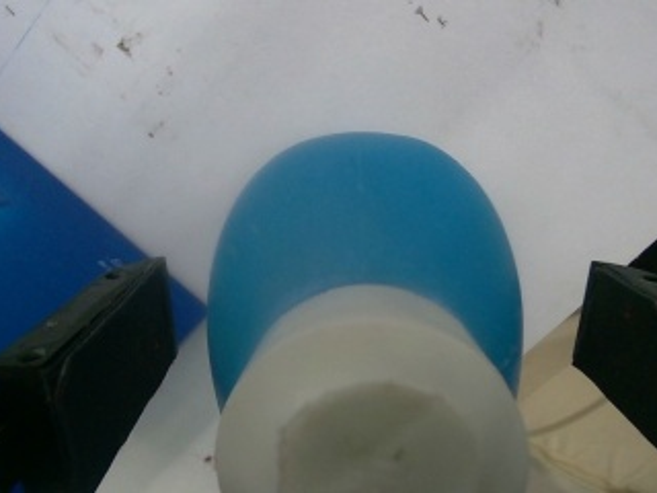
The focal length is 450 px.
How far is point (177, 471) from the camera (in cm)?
26.8
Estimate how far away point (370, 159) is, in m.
0.064
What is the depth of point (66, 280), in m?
0.176
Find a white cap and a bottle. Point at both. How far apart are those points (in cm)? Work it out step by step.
White cap: at (372, 409), depth ≈ 3.5 cm
Bottle: at (366, 300), depth ≈ 4.7 cm
Difference in the image plane ≈ 0.7 cm
Depth difference = 4.7 - 3.5 = 1.2 cm
Distance = √(difference in the image plane² + depth difference²) = √(0.7² + 1.2²) = 1.4 cm
